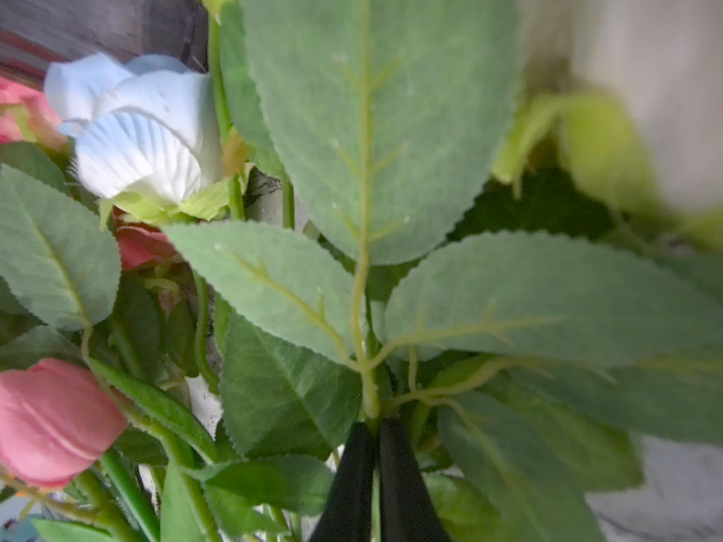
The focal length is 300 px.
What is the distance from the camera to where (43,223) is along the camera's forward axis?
120 millimetres

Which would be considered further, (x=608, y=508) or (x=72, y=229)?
(x=72, y=229)

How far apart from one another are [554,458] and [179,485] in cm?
13.7

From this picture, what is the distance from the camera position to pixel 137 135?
10.3cm

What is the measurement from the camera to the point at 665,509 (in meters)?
0.075

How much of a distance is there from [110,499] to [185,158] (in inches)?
5.56

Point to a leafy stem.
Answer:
(361, 300)

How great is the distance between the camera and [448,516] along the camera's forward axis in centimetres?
8.6

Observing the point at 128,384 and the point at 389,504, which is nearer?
the point at 389,504

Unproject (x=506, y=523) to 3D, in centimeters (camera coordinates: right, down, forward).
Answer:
(3.6, 5.8, 7.4)

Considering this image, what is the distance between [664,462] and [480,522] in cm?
4.8

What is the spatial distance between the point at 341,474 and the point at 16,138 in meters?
0.200

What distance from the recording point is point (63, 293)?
0.125m

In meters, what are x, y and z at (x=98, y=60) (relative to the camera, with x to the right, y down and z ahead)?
(-0.086, -0.064, 0.100)

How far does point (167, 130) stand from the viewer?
0.337ft

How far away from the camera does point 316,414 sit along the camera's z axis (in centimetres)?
9.5

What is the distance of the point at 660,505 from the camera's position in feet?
0.248
